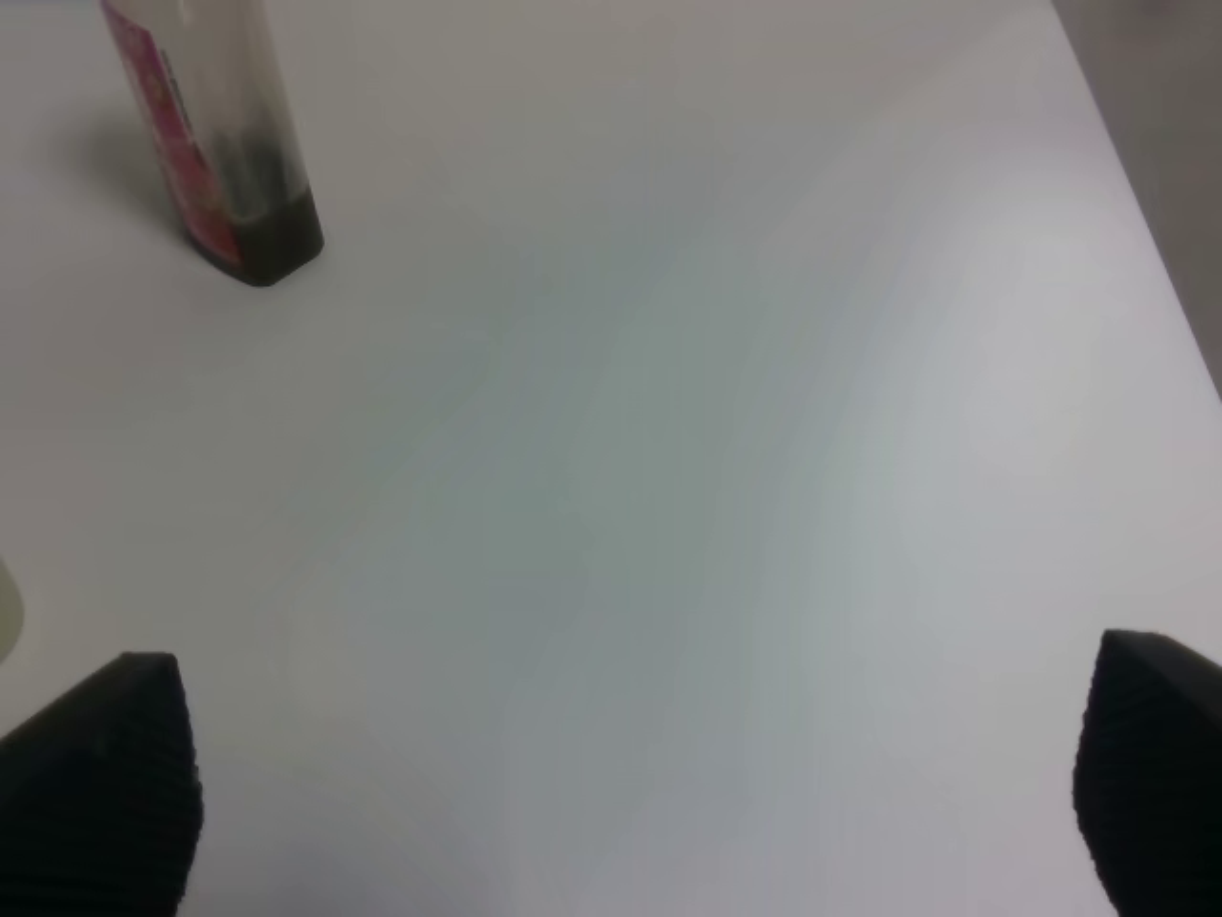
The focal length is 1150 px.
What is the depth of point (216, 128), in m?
0.42
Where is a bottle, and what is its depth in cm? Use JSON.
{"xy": [210, 134], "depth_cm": 42.3}
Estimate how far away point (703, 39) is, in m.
0.58
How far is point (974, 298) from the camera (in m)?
0.47
